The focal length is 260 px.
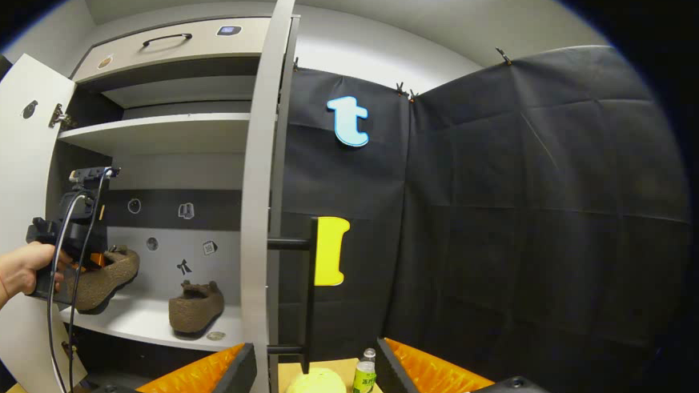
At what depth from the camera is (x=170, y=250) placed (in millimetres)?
565

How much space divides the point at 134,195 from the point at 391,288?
117.4cm

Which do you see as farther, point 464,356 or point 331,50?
point 331,50

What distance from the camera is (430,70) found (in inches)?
58.34

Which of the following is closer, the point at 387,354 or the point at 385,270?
the point at 387,354

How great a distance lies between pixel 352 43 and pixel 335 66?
0.299 metres

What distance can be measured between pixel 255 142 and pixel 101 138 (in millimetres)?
521

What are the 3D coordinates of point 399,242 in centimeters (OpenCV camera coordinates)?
(24.4, 24.4, 121.4)

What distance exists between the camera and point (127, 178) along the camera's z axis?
21.04 inches

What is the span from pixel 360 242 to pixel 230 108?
81.2 centimetres

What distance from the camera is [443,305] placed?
0.884m

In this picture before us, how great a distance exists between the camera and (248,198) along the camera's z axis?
0.136 metres

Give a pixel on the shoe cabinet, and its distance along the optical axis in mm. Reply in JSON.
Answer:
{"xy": [157, 98], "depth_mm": 509}

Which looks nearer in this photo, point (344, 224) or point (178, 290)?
point (178, 290)

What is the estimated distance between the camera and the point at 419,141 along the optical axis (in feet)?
3.890

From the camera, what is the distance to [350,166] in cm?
113.5

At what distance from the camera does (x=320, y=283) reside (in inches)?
40.61

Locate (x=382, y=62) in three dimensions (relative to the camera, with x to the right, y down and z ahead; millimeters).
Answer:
(223, -904, 1334)
